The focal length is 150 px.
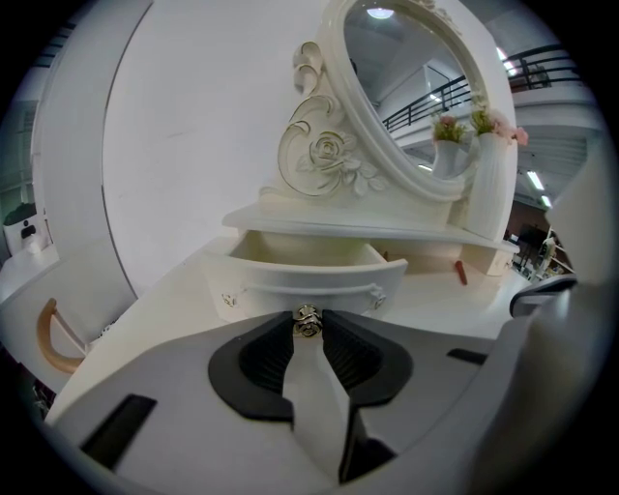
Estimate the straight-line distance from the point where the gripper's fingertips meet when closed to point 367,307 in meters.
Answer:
0.045

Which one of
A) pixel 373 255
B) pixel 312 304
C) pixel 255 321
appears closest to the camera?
pixel 255 321

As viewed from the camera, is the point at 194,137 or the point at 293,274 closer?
the point at 293,274

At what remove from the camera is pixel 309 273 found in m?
0.099

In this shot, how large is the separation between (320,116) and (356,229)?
21.1cm

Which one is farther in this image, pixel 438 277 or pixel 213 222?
pixel 213 222

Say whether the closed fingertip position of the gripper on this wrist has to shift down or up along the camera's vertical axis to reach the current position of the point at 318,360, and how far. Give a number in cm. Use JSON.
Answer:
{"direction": "down", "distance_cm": 4.3}

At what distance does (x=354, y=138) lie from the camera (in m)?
0.215

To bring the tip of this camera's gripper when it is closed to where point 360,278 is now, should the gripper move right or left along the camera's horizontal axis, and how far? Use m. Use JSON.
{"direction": "right", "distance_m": 0.032}

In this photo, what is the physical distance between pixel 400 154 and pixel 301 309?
0.296m

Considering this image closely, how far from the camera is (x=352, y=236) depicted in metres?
0.144

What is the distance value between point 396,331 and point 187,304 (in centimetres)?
20.4

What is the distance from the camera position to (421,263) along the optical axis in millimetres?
269

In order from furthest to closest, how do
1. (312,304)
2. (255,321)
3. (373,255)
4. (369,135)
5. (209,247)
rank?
1. (209,247)
2. (369,135)
3. (373,255)
4. (312,304)
5. (255,321)

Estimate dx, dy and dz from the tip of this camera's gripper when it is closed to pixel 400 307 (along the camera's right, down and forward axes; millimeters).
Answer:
(110, 27, 49)

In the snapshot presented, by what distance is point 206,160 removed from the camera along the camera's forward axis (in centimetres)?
23.3

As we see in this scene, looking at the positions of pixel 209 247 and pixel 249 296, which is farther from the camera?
pixel 209 247

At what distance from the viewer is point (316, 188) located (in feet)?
0.806

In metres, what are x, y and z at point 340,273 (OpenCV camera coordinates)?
(0.024, 0.020, 0.102)

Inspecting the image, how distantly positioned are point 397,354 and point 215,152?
0.365 m

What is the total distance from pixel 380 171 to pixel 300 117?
0.173m

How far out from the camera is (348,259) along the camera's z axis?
163 mm

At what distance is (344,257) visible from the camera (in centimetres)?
16.2

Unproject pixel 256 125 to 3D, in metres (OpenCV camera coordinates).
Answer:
(-0.093, -0.220, 0.213)

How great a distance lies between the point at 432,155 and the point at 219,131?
1.596ft

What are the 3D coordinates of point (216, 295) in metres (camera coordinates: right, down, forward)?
(-0.080, 0.044, 0.111)

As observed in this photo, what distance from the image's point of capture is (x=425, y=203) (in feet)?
0.862
